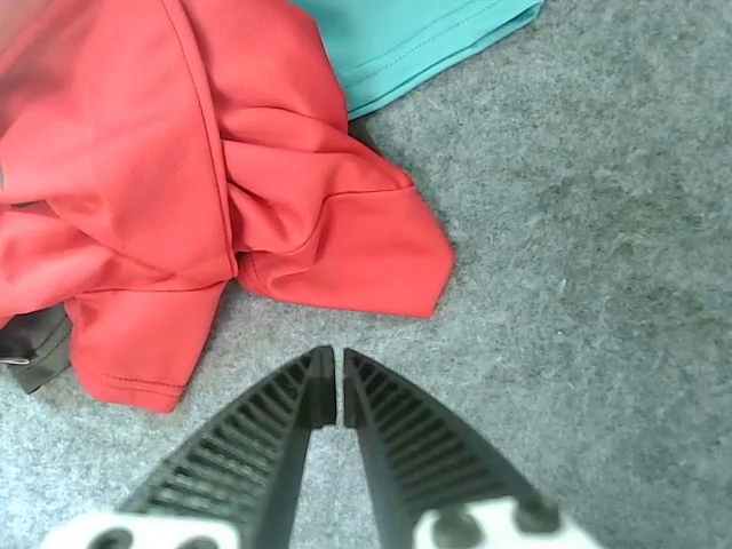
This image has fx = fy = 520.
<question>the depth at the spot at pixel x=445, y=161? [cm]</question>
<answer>26.0</answer>
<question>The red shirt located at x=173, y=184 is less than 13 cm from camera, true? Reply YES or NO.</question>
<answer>NO.</answer>
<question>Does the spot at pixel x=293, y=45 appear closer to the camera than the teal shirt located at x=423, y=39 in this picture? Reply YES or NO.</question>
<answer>YES.</answer>
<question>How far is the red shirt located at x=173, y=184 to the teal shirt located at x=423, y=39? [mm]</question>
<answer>139</answer>
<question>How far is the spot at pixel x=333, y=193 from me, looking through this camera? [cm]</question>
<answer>23.2</answer>
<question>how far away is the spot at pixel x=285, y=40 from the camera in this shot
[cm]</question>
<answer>21.0</answer>
